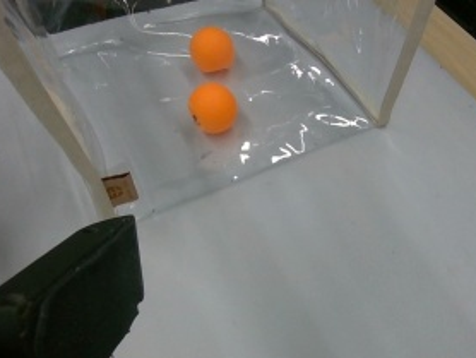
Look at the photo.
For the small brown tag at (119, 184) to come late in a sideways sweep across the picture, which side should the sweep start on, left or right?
right
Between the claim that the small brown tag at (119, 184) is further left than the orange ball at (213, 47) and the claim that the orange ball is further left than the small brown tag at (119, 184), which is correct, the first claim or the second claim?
the first claim
